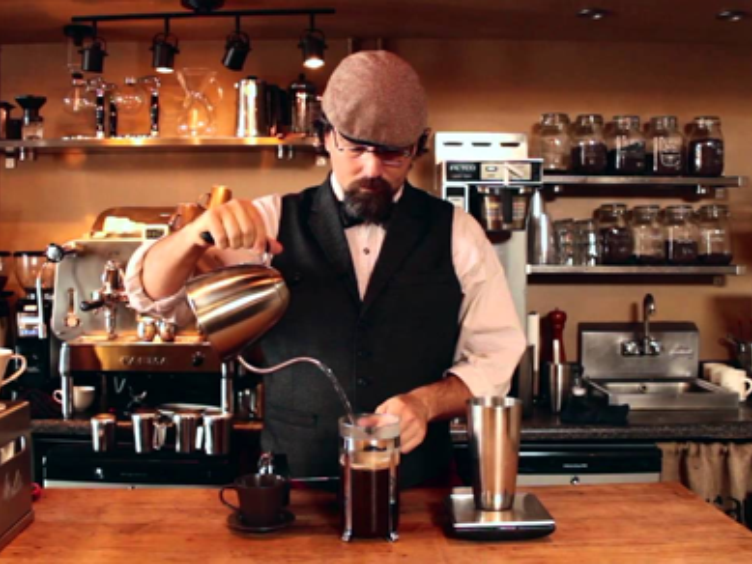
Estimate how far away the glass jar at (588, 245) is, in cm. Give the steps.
Opposite edges: (586, 219), (587, 266)
Actual size ≈ 20.7 cm
Size in pixels = √((587 − 586)² + (266 − 219)²) = 47 px
Focal length ≈ 890 px
Distance from the camera = focal length × actual size ÷ size in pixels = 890 × 20.7 ÷ 47 = 392.0 cm
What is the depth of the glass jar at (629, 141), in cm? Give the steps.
Opposite edges: (625, 115), (628, 174)
Actual size ≈ 26.1 cm
Size in pixels = √((628 − 625)² + (174 − 115)²) = 59 px
Distance from the camera = focal length × actual size ÷ size in pixels = 890 × 26.1 ÷ 59 = 393.7 cm
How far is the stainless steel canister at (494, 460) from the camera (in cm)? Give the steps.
Opposite edges: (494, 395), (494, 511)
Actual size ≈ 20.2 cm
Size in pixels = 511 − 395 = 116 px
Distance from the camera = focal length × actual size ÷ size in pixels = 890 × 20.2 ÷ 116 = 155.0 cm
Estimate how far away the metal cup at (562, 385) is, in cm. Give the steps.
Opposite edges: (558, 362), (558, 414)
Actual size ≈ 21.6 cm
Size in pixels = 414 − 362 = 52 px
Distance from the camera = focal length × actual size ÷ size in pixels = 890 × 21.6 ÷ 52 = 369.7 cm
